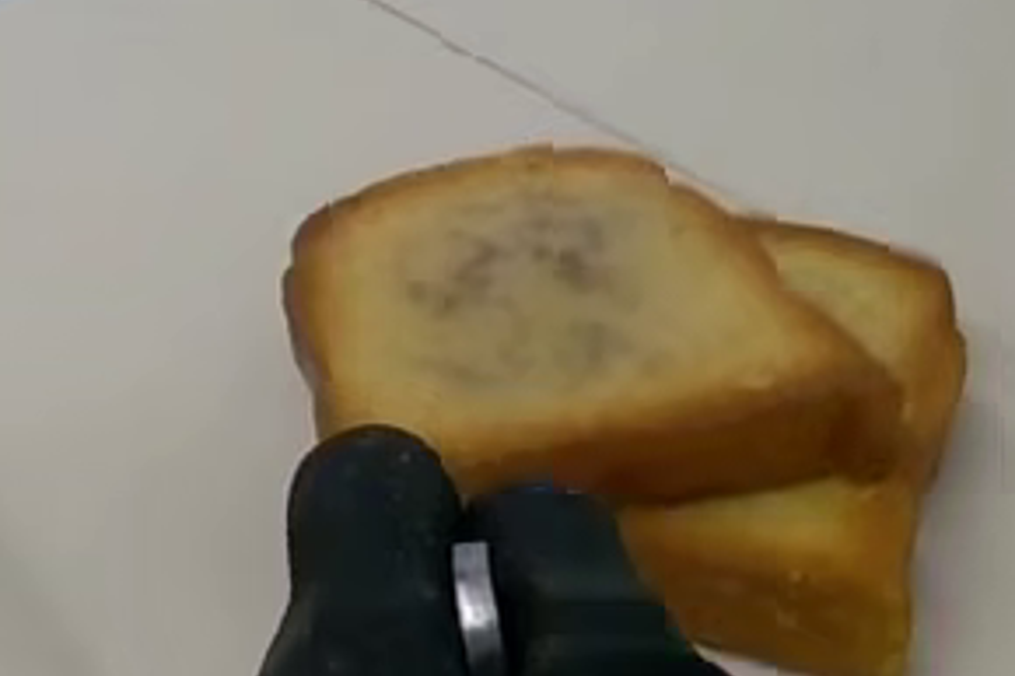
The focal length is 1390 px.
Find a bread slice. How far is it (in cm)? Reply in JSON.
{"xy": [551, 313], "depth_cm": 29.1}
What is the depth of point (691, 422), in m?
0.259
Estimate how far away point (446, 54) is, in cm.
50.5
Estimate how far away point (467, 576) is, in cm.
8.5
